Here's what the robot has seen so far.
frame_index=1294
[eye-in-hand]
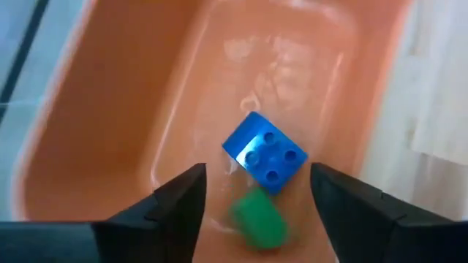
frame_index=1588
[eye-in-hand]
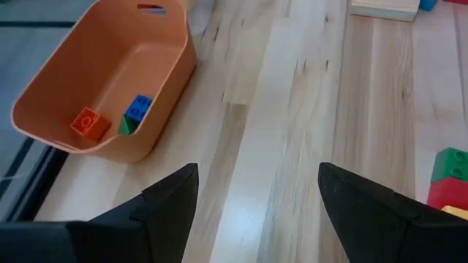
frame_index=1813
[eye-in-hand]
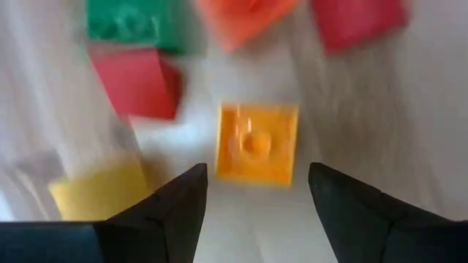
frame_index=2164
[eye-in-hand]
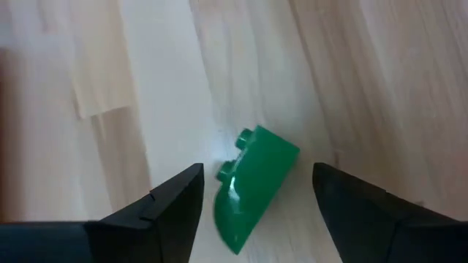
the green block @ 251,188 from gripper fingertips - 1 centimetre
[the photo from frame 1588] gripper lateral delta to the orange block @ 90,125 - left: 19 centimetres
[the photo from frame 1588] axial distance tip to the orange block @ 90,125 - 19 centimetres
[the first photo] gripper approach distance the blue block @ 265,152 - 3 centimetres
